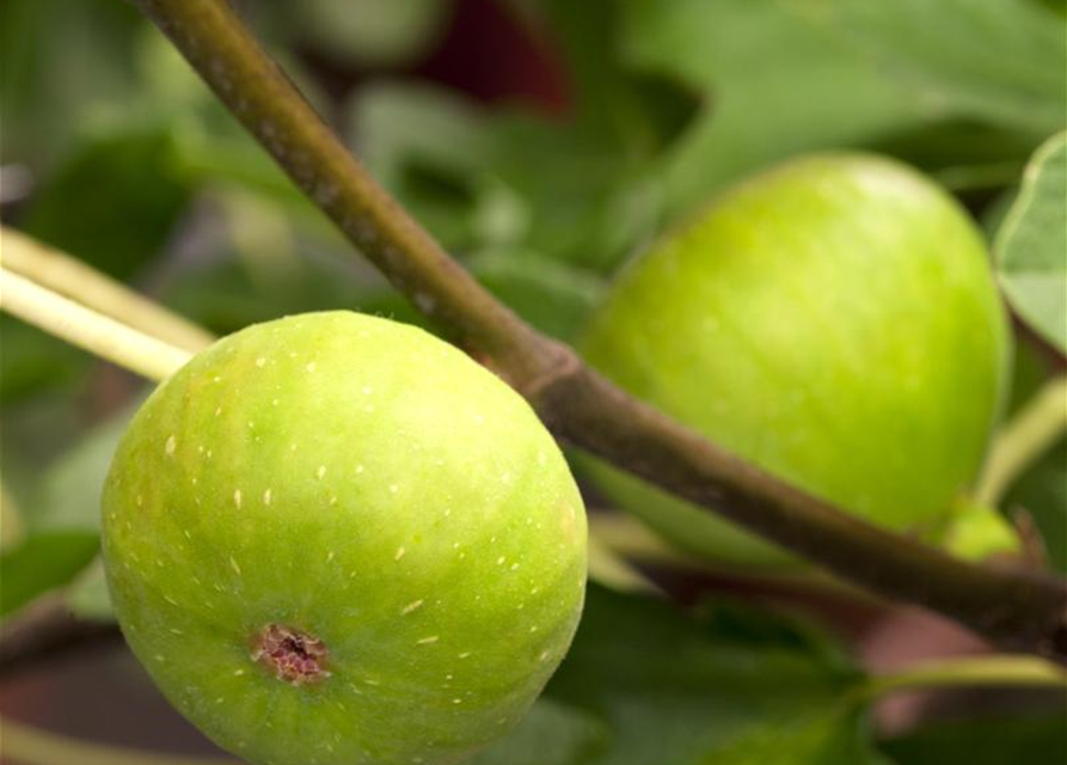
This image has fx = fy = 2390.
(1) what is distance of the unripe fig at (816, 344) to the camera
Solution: Roughly 24.8 centimeters
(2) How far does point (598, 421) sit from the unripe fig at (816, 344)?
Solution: Roughly 3.9 centimeters
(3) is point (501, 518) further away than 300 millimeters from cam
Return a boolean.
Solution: False
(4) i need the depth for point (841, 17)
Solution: Roughly 28.8 centimeters
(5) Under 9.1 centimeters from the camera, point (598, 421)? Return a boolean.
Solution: False
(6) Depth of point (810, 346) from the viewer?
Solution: Roughly 24.8 centimeters
